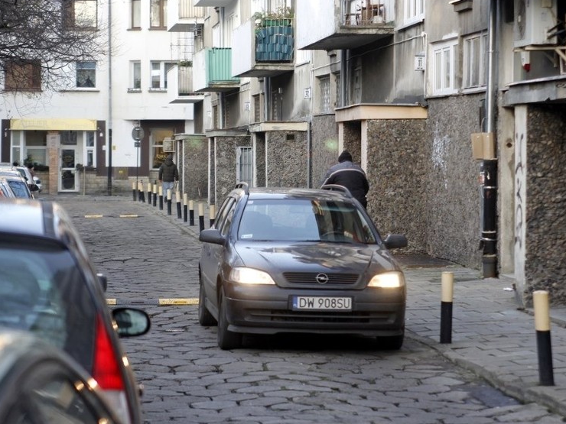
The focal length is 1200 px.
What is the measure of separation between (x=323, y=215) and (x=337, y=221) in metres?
0.17

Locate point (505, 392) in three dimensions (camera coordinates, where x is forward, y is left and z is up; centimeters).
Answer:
(877, -162, -132)

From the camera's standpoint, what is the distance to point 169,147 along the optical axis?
58.3 metres

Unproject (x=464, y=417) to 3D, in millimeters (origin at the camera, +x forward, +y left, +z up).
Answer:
(7882, -1191, -1349)

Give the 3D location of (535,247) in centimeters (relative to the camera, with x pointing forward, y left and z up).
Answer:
(1331, -280, -39)

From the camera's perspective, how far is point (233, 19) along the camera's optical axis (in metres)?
42.9

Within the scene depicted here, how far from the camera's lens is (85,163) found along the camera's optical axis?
60.7m

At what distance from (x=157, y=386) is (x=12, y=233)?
5.12m

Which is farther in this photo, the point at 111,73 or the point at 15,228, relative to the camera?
the point at 111,73

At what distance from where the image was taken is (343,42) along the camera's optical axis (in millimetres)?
25235

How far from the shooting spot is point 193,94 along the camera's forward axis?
159 feet

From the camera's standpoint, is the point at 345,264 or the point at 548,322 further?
the point at 345,264

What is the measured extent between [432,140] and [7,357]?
18562 mm

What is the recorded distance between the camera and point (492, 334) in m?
11.5

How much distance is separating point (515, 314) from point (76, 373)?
428 inches

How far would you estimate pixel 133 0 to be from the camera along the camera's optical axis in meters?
62.1

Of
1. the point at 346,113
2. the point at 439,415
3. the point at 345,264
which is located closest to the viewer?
the point at 439,415

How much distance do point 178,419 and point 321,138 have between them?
21496 mm

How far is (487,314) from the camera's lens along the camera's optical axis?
13118mm

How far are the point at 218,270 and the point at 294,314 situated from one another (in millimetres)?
1123

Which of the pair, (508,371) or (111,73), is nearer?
(508,371)

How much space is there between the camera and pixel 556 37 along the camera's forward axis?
50.8ft

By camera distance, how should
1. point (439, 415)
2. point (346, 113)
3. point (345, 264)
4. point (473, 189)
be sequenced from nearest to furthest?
point (439, 415)
point (345, 264)
point (473, 189)
point (346, 113)
